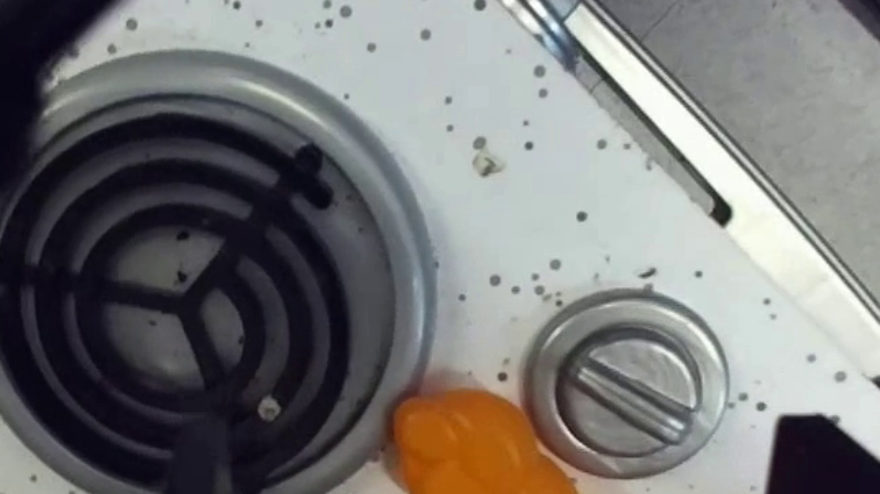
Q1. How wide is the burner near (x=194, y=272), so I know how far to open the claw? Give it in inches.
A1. around 4.6 in

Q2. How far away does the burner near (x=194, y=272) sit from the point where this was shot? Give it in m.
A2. around 0.281 m

